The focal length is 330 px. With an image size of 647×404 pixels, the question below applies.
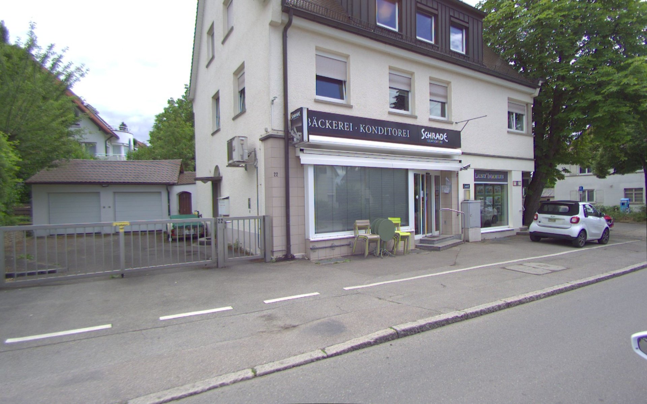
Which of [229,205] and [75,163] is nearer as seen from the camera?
[229,205]

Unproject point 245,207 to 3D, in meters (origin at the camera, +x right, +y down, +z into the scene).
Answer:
(-2.43, 0.08, 10.04)

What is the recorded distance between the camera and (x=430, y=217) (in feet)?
40.0

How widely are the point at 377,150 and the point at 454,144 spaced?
3755mm

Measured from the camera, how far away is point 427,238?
11.1 metres

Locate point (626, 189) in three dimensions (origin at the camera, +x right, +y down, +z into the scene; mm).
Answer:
(31523, -1505, 34816)

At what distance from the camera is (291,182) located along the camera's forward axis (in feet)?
28.9

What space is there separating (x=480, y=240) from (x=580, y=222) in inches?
133

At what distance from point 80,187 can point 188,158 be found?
769 centimetres

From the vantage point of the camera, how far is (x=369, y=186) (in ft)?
33.2

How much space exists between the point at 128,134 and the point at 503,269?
105ft

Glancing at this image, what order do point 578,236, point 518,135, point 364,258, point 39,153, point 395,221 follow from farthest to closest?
point 518,135, point 578,236, point 39,153, point 395,221, point 364,258

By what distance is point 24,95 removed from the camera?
11.3 m

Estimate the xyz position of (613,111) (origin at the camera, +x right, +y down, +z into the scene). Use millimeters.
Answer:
(12176, -3800, 14063)

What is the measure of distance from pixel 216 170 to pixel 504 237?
1162cm

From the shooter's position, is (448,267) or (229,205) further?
(229,205)

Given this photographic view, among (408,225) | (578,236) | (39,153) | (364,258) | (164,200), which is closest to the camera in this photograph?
(364,258)

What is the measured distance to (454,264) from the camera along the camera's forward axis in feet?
26.2

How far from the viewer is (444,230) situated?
490 inches

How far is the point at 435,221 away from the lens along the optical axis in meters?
12.8

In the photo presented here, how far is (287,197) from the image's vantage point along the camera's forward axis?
8.76 meters

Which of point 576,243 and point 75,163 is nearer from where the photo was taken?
point 576,243

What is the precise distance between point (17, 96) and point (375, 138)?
39.5 feet
